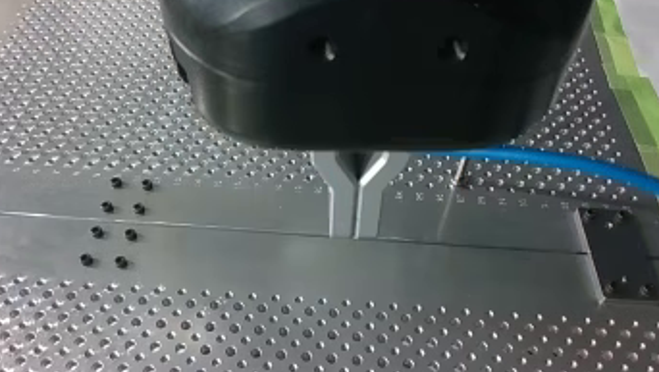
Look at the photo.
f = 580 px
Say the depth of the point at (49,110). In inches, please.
It's about 24.9 in away.
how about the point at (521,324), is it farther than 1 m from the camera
No.
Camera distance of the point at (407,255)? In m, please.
I'd say 0.529 m.
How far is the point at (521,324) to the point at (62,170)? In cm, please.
Looks like 45.2 cm.
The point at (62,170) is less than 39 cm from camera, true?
No.
